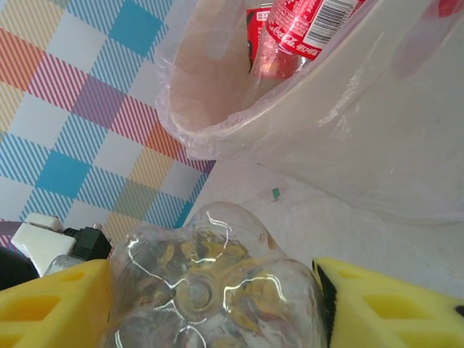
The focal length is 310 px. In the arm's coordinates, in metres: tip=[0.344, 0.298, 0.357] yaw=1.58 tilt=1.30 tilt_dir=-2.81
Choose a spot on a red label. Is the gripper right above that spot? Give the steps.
Red label: at (310, 10)
Spot straight below the gripper: (210, 275)
Error right in the picture ~ 0.044 m
Error up in the picture ~ 0.160 m
Picture right, in the arm's axes = (cos(yaw), sin(yaw)) = (cos(1.58), sin(1.58)) = (-0.009, 1.000)
Picture up, in the arm's axes = (-sin(yaw), cos(yaw)) = (-1.000, -0.009)
Move = error right * picture right + error up * picture up = 0.044 * (-0.009, 1.000) + 0.160 * (-1.000, -0.009) = (-0.160, 0.043) m
Target = tip + move = (0.344, 0.298) + (-0.160, 0.043) = (0.184, 0.341) m
Distance to move = sqrt((-0.160)**2 + 0.043**2) = 0.166 m
Lined up (within 0.02 m)? 0.166 >= 0.02, so no
